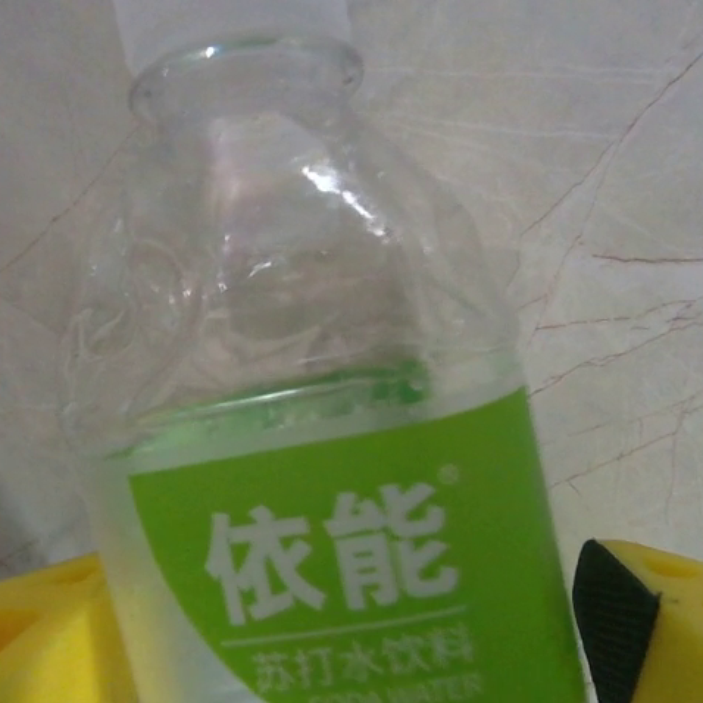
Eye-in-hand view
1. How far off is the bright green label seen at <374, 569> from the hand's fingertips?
0.036 meters
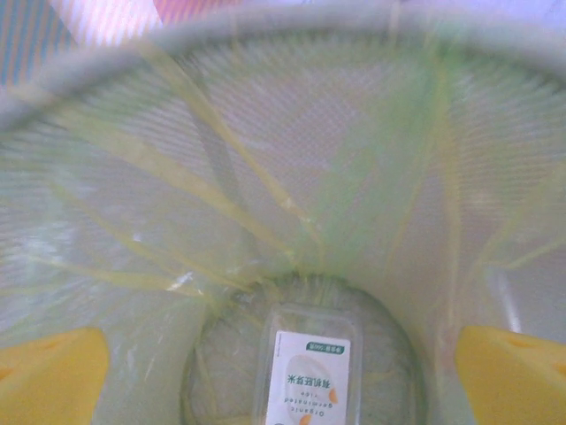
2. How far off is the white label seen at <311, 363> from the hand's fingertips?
0.206 meters
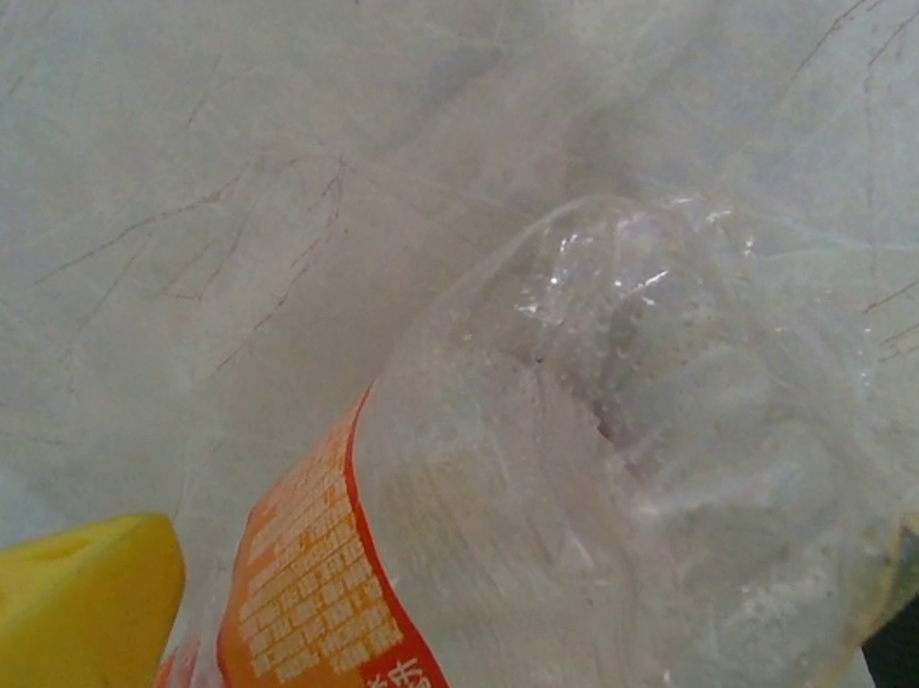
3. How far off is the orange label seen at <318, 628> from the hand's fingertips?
0.027 meters
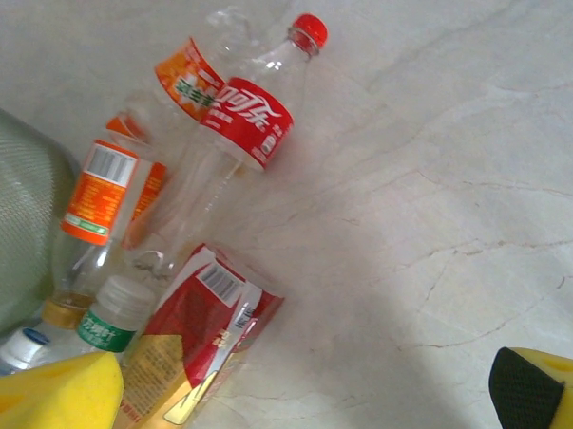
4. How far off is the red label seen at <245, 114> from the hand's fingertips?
0.218 meters
